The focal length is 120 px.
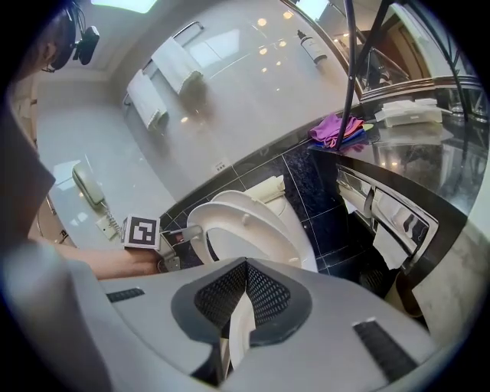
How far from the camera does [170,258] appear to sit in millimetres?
206

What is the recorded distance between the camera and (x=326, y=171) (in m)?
0.397

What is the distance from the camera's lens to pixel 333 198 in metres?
0.535

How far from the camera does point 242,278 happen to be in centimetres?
9.7

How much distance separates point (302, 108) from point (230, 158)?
0.386 metres

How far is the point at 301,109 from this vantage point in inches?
15.01

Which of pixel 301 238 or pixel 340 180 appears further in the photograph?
pixel 301 238

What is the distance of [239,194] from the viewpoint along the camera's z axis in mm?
393

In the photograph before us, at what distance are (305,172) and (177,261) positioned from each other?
58.5cm

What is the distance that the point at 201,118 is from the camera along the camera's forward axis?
17.61 inches

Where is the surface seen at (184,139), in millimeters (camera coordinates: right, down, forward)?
(-309, -302, 502)

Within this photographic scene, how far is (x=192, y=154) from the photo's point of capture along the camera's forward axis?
1.760 ft

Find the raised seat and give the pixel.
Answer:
(245, 230)

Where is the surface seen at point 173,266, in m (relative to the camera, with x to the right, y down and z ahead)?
(-0.156, 0.145, 0.205)

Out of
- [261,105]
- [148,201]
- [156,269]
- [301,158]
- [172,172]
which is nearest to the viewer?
[156,269]

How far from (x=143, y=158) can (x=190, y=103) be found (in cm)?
45.2

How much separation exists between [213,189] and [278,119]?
1.515 feet
